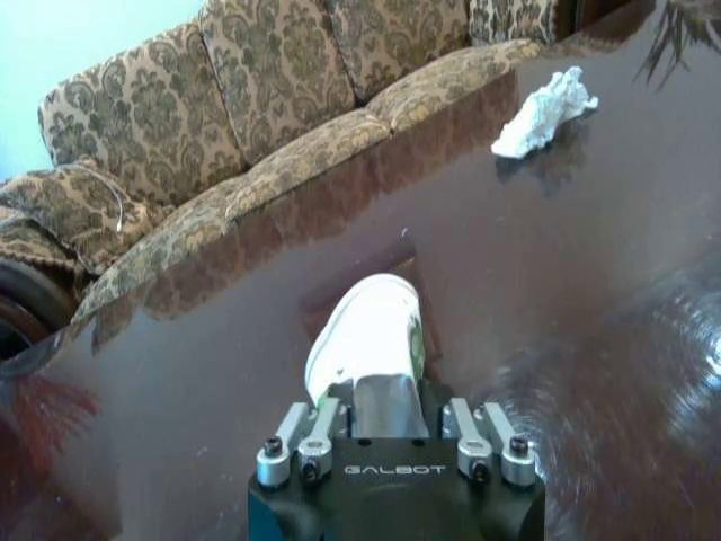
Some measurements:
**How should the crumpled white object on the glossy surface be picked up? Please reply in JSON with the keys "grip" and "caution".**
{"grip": "Close the jaws gently around its middle", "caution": "Avoid squeezing hard, as it may compress or tear"}

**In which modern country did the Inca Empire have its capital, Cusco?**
Cusco, the capital of the Inca Empire, is located in modern Peru.

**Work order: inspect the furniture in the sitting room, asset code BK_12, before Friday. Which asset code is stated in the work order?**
The asset code stated in the work order is BK_12.

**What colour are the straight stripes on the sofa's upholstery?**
The upholstery is floral, not striped.

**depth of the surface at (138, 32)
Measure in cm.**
168.7 centimetres

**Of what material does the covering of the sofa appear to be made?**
The covering of the sofa appears to be made of woven fabric.

